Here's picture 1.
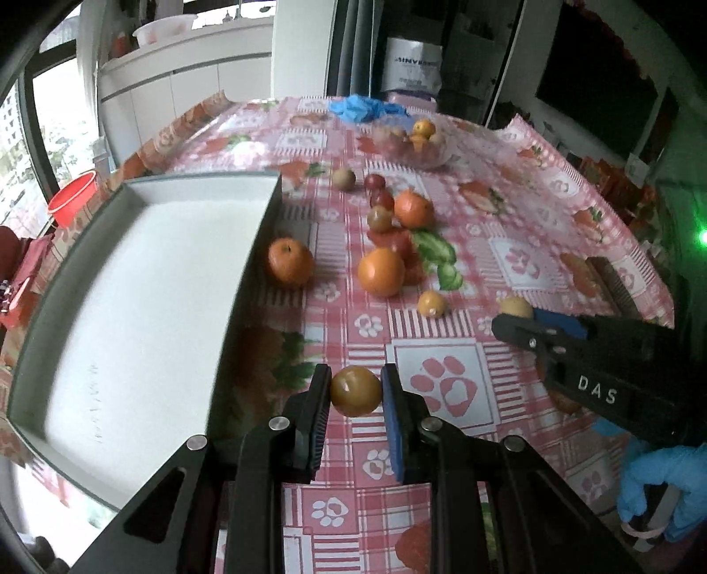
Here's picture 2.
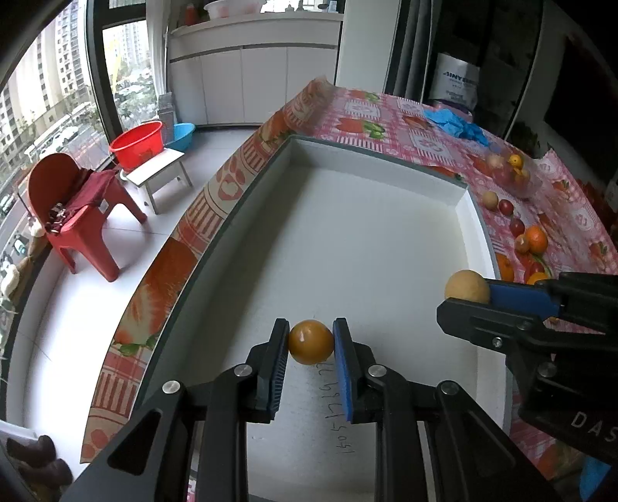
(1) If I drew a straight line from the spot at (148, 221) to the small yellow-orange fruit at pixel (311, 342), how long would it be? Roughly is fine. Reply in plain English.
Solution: roughly 46 inches
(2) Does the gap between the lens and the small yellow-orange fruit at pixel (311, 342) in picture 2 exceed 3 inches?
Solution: yes
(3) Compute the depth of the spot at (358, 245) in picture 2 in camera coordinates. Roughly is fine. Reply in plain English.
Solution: Approximately 8 inches.
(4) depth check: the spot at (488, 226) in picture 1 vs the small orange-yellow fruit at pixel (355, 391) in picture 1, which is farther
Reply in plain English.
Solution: That would be the spot at (488, 226) in picture 1.
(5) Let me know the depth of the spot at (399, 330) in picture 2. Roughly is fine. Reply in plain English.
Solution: About 6 inches from the camera.
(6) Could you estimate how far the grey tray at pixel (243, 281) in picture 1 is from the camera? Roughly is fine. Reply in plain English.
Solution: It's 7 inches away.
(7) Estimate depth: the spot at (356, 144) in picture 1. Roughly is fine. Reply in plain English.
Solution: Approximately 15 inches.
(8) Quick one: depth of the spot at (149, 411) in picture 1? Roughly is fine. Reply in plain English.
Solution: It's roughly 5 inches from the lens.
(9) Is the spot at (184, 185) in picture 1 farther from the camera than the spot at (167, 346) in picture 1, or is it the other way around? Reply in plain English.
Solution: That would be the spot at (184, 185) in picture 1.
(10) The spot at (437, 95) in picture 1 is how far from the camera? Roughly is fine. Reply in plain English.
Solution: I'd say 44 inches.
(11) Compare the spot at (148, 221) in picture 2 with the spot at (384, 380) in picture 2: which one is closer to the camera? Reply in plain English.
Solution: That would be the spot at (384, 380) in picture 2.
